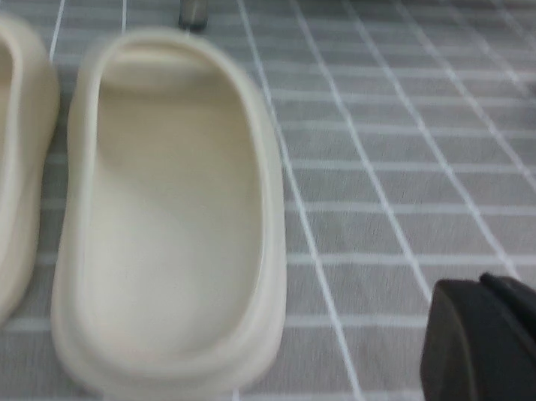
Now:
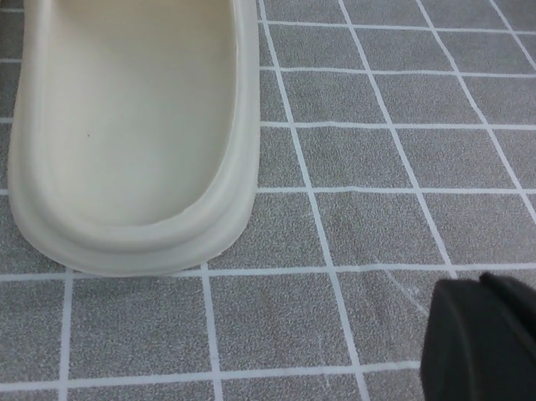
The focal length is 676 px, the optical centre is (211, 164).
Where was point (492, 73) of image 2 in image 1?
[506, 207]
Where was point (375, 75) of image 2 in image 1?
[394, 213]
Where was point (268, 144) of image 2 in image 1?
[294, 279]
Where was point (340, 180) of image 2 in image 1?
[365, 312]
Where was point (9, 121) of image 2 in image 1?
[53, 262]
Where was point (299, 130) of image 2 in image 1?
[324, 267]
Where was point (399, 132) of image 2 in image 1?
[421, 267]
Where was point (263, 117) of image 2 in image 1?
[288, 254]
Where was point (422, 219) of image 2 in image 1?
hidden
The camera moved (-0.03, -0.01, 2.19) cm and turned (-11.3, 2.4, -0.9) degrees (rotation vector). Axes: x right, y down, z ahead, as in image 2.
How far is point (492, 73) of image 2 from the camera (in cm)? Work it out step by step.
Same point in image 1: (506, 207)
Lens distortion: small
Without the rotation = (506, 207) rotated by (11.3, -2.4, 0.9) degrees = (475, 78)
Shift in x = 475 - 492 = -17 px
Pixels from centre = 475 - 211 = 264 px
Depth = (focal length × move right - pixels from centre × move ahead) / shift = (676 × (-0.03) - 264 × 2.19) / (-17) = (-20.28 - 578.16) / (-17) = -598.44 / (-17) = 35.2 cm
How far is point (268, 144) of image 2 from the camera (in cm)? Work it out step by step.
Same point in image 1: (294, 279)
Lens distortion: small
Without the rotation = (294, 279) rotated by (11.3, -2.4, 0.9) degrees = (264, 145)
Shift in x = 264 - 268 = -4 px, too small to triangulate
Depth ≈ 29.0 cm
